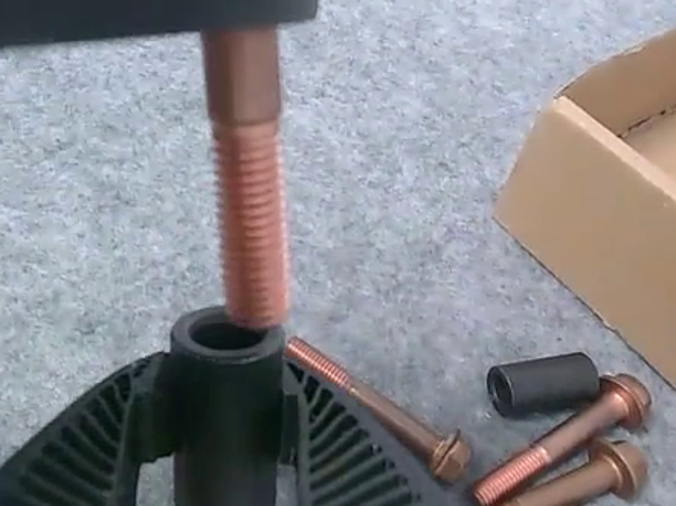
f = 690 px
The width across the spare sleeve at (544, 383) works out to 2 centimeters.
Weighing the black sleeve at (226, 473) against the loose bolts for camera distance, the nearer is the black sleeve.
